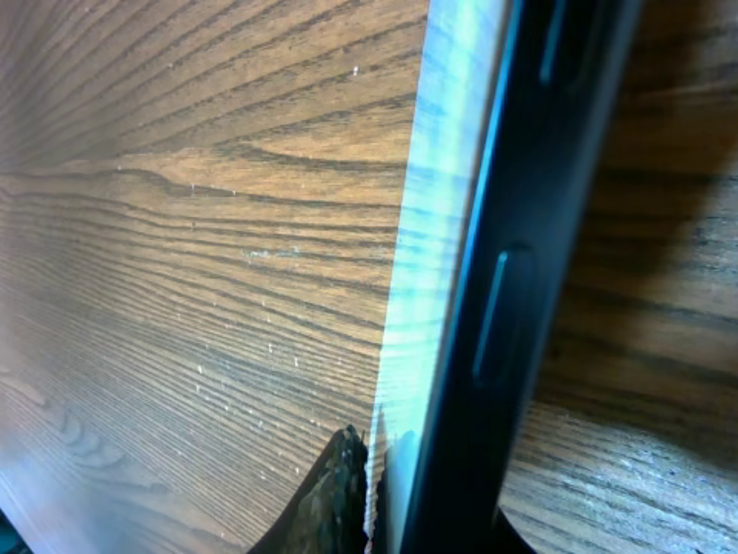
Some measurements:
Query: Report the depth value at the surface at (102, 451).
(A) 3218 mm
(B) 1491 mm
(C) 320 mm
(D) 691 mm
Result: (C)
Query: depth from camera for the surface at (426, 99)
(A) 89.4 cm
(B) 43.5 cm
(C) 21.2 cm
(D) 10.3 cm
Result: (D)
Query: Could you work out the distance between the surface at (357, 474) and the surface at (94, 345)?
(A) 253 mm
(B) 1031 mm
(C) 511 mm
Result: (A)
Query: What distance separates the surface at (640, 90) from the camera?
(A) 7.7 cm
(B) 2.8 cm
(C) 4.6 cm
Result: (A)
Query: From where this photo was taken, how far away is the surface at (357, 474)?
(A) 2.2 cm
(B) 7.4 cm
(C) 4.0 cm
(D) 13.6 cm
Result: (B)
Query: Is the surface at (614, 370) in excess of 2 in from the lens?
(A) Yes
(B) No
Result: (A)
